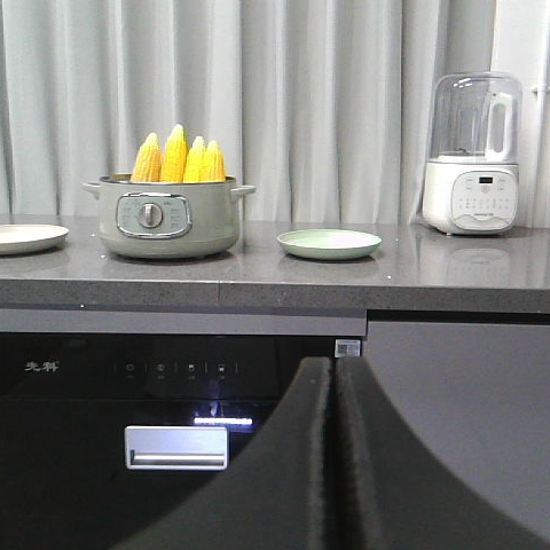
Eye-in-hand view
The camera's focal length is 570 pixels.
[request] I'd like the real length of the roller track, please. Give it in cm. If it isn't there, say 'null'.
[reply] null
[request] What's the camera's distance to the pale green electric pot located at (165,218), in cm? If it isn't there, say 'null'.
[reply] 91.8
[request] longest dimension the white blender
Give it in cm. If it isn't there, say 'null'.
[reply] 36.1
